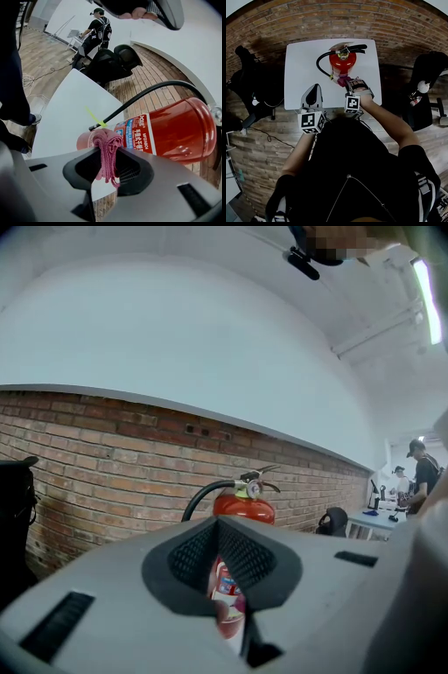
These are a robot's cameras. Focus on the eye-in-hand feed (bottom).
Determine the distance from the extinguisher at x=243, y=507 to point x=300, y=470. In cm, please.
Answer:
My estimate is 84.4 centimeters.
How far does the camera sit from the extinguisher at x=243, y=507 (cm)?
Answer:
Around 22.7 centimeters.
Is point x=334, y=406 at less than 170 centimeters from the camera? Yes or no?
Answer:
Yes
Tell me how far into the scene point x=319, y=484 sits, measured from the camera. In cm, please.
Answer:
99.0 centimeters from the camera.
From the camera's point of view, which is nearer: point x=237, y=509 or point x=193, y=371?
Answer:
Point x=237, y=509 is the nearer one.
